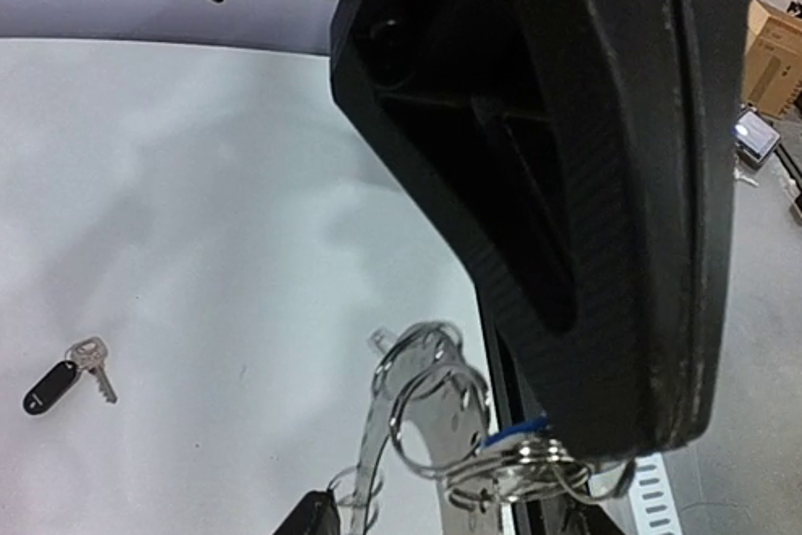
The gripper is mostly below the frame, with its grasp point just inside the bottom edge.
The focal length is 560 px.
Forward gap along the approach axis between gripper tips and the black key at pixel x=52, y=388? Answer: 6.4 inches
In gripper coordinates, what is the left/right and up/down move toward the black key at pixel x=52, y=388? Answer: left: 9.9 inches and down: 5.3 inches
